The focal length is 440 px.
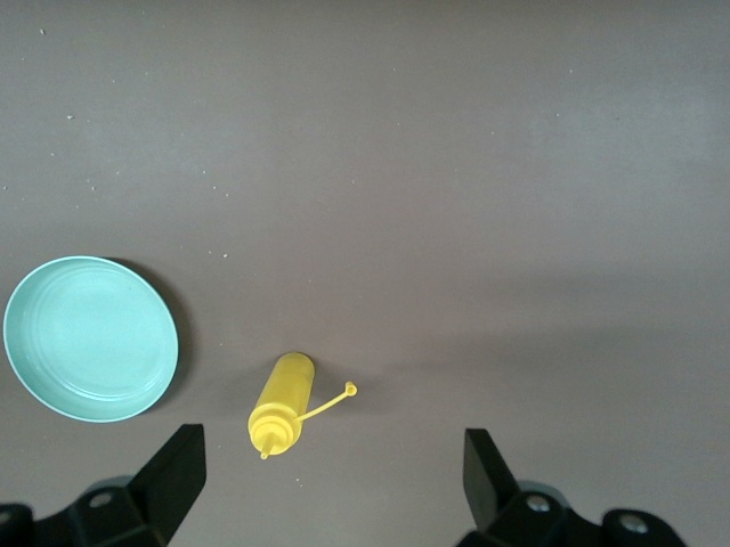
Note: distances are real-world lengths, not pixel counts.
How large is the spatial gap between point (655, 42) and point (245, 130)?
44.7 cm

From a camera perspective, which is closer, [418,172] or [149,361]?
[418,172]

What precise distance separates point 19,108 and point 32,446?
0.408 m

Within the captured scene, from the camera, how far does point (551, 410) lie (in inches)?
21.11

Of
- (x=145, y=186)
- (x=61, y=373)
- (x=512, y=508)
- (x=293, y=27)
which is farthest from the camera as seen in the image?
(x=61, y=373)

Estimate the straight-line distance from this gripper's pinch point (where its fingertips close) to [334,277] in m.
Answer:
0.351

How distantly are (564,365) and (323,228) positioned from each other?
328 millimetres

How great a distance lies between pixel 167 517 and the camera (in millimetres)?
121

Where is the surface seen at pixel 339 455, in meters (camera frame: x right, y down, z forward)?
(-0.036, 0.225, 0.550)

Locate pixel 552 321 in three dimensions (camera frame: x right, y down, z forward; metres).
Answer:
(0.217, 0.054, 0.516)

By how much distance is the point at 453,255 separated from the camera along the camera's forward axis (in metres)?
0.503

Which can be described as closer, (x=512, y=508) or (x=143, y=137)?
(x=512, y=508)

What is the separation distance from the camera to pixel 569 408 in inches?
21.10

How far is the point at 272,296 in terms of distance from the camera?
0.514 m

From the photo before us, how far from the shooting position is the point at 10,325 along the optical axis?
50.1 centimetres

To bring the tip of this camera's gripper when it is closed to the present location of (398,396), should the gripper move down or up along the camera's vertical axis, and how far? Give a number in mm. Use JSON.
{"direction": "down", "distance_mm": 86}

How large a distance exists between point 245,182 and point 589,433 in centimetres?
51.0

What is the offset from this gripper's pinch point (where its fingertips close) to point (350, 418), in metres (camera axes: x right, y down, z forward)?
(-0.010, 0.116, 0.376)

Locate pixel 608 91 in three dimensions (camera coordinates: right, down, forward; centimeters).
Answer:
(26.0, -19.9, 47.2)

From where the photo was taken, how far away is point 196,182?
49.2cm

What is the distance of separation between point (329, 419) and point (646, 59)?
539 mm

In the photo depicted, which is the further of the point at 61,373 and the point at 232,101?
the point at 61,373

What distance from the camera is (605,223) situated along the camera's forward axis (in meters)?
0.497

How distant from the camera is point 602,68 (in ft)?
1.536

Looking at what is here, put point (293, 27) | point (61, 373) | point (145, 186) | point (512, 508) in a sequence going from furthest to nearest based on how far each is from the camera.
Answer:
point (61, 373), point (145, 186), point (293, 27), point (512, 508)

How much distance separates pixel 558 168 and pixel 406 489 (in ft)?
1.409

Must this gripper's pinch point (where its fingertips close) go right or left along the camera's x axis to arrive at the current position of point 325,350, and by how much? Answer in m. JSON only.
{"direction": "left", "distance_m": 0.039}
